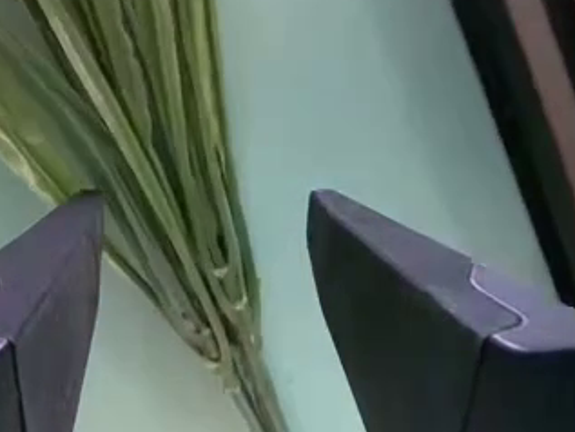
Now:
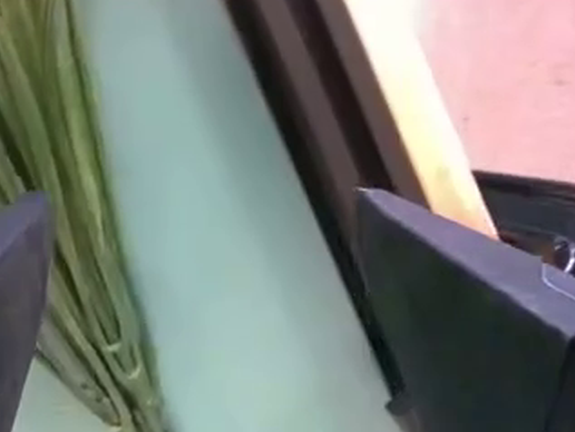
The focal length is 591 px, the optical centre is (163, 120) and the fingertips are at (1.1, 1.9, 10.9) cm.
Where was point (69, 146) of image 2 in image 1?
[190, 43]
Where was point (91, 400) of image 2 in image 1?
[190, 331]
